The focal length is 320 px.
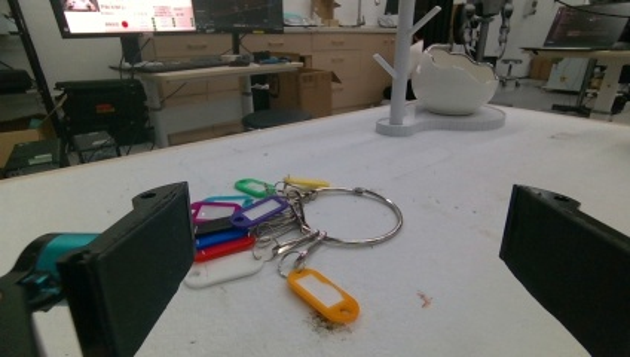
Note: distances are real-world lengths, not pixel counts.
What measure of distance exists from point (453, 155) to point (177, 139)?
190.7 cm

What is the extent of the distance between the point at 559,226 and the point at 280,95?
2352 mm

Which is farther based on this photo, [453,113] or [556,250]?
[453,113]

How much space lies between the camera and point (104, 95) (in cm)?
195.1

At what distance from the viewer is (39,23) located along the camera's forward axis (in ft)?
6.622

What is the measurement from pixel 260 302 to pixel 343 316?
0.155 feet

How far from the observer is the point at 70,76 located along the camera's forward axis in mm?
2188

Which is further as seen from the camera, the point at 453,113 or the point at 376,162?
the point at 453,113

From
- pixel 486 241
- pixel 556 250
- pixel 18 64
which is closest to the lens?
pixel 556 250

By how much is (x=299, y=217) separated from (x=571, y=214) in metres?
0.196

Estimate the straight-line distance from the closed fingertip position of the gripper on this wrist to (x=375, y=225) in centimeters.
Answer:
14.6

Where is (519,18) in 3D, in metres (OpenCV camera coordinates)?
(2.113, -1.656, 3.309)

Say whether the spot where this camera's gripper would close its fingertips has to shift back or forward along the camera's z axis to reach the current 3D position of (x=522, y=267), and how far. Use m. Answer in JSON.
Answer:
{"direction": "back", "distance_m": 0.028}

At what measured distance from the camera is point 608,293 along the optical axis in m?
0.060

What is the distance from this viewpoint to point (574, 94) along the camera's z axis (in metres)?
3.069

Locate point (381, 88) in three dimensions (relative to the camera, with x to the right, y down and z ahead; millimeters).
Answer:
(643, -878, 3142)

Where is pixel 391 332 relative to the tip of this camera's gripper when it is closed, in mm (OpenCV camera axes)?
(29, 69, 47)

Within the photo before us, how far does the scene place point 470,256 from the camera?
0.707 feet

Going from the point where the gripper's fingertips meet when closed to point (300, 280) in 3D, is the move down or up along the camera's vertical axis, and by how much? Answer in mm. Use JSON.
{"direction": "down", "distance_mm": 53}

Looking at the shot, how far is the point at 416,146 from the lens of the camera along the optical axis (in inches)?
17.07

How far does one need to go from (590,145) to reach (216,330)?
0.520 m

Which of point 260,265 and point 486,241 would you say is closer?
point 260,265

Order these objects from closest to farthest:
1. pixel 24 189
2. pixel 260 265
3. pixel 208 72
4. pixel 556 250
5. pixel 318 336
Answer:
pixel 556 250 → pixel 318 336 → pixel 260 265 → pixel 24 189 → pixel 208 72

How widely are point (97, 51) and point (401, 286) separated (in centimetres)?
276.3

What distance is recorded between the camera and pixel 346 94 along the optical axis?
288.9cm

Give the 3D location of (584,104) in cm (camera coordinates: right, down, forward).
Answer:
(224.5, -61.4, 266.4)

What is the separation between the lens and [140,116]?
6.715ft
